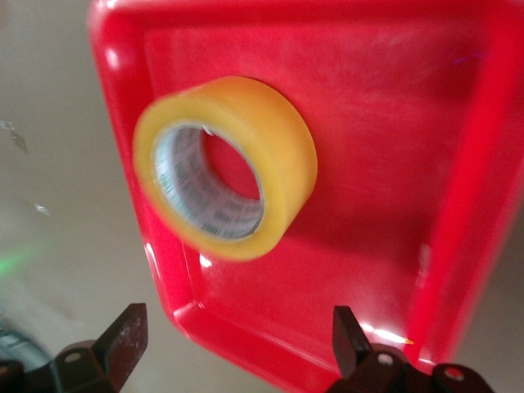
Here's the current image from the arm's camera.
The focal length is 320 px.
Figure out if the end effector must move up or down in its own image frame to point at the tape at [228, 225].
Up
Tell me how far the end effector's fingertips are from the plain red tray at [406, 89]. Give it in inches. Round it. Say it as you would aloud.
Six inches
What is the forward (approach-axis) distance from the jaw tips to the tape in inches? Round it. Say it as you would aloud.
Three inches
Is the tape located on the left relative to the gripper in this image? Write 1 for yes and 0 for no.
1
